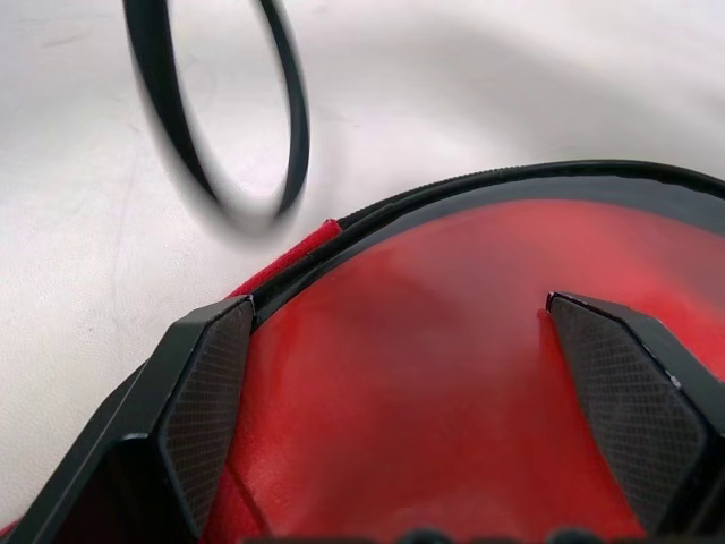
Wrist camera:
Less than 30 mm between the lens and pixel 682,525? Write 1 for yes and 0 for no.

0

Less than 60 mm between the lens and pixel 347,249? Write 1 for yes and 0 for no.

0

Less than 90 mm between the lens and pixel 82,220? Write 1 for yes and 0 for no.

0

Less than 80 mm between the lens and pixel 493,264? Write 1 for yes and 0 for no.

0

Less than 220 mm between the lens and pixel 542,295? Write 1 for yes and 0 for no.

1

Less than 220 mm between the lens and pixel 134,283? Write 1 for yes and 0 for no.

1

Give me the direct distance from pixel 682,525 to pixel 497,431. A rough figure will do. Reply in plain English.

About 29 mm, straight-line.

